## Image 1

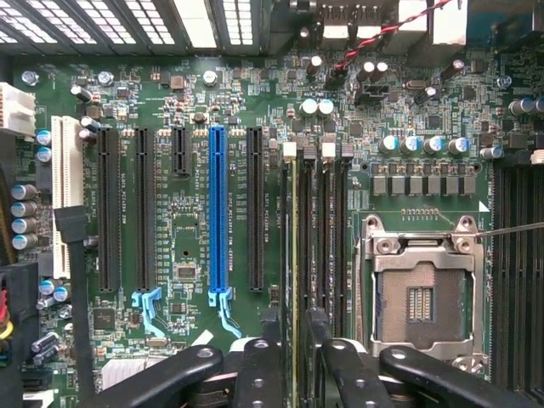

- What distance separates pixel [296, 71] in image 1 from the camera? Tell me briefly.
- Pixel [296, 71] in image 1 sits 0.192 meters from the camera.
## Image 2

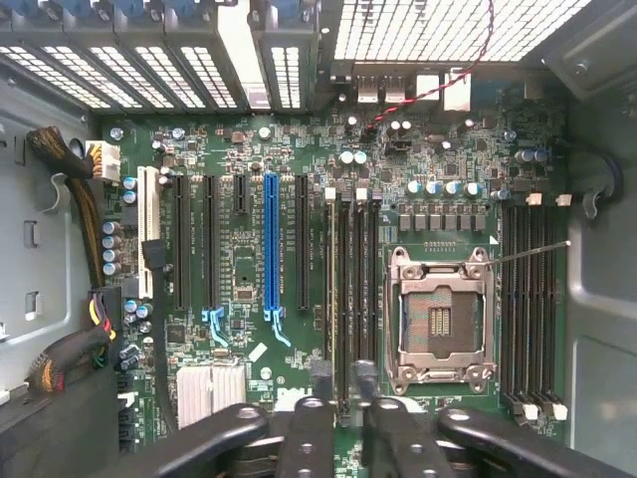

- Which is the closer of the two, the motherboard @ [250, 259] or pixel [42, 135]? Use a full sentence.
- The nearer to the camera, of the motherboard @ [250, 259] and pixel [42, 135], is pixel [42, 135].
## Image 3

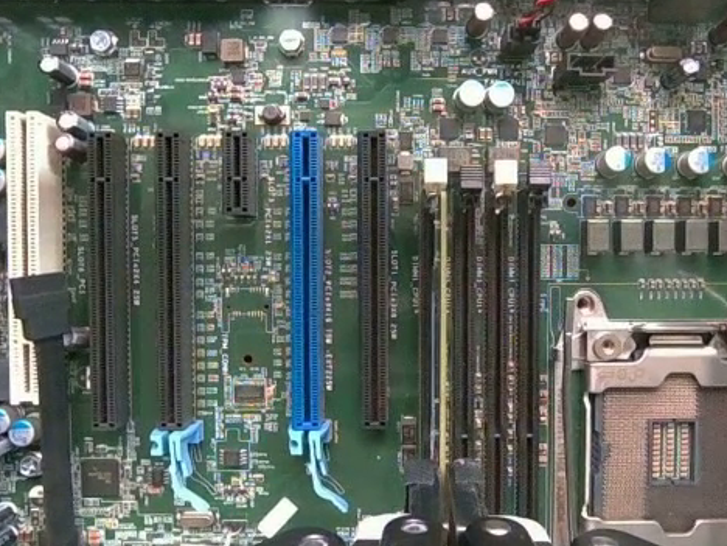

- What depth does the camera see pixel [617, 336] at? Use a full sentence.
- From where the picture was taken, pixel [617, 336] is about 0.186 meters away.
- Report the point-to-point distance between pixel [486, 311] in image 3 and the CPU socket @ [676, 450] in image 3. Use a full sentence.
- Going straight from pixel [486, 311] in image 3 to the CPU socket @ [676, 450] in image 3 covers 0.077 meters.
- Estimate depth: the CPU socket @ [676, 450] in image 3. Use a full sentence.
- From where the picture was taken, the CPU socket @ [676, 450] in image 3 is about 0.191 meters away.
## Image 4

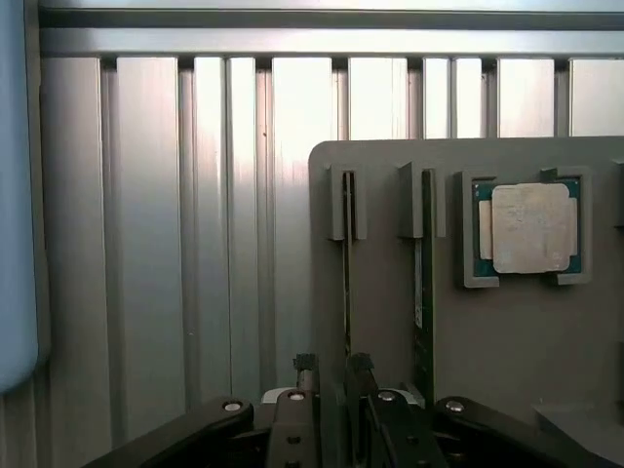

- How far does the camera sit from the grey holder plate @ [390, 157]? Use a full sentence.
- The camera depth at the grey holder plate @ [390, 157] is 0.195 meters.
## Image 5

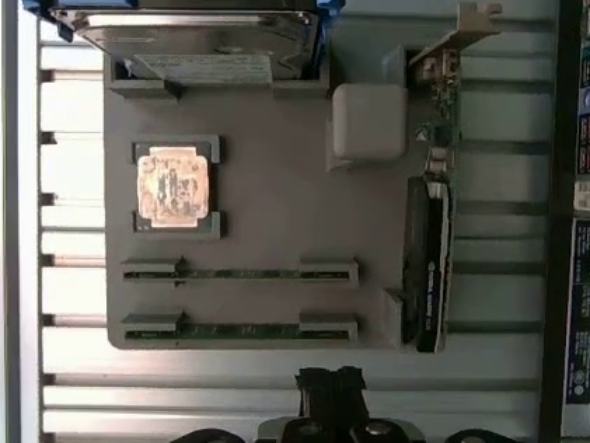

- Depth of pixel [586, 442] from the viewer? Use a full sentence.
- Relative to the camera, pixel [586, 442] sits at a depth of 0.348 meters.
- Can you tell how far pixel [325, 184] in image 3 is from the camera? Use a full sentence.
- Pixel [325, 184] in image 3 appears at a camera distance of 0.196 meters.
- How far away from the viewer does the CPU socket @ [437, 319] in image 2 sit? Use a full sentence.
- In camera coordinates, the CPU socket @ [437, 319] in image 2 has a depth of 0.273 meters.
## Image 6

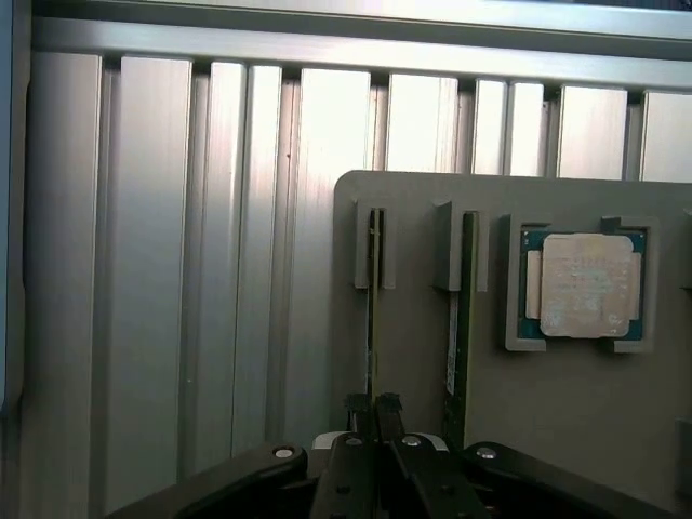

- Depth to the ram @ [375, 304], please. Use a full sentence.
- The ram @ [375, 304] has a depth from the camera of 0.169 meters.
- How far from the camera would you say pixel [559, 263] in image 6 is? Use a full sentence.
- From the lens, pixel [559, 263] in image 6 is about 0.175 meters away.
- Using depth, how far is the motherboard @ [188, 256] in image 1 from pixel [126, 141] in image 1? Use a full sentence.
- The motherboard @ [188, 256] in image 1 and pixel [126, 141] in image 1 are 0.075 meters apart.
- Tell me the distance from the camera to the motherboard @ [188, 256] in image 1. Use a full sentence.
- From where the picture was taken, the motherboard @ [188, 256] in image 1 is about 0.193 meters away.
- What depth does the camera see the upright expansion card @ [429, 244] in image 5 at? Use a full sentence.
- Measured from the camera, the upright expansion card @ [429, 244] in image 5 is 0.281 meters away.
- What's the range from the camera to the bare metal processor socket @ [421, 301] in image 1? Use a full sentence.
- Looking through the camera, the bare metal processor socket @ [421, 301] in image 1 is about 0.194 meters away.
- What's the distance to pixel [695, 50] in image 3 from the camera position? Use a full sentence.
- The camera sees pixel [695, 50] in image 3 at a depth of 0.191 meters.
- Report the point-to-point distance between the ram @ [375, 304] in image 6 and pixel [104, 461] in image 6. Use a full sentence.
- The vector from the ram @ [375, 304] in image 6 to pixel [104, 461] in image 6 has a length of 0.143 meters.
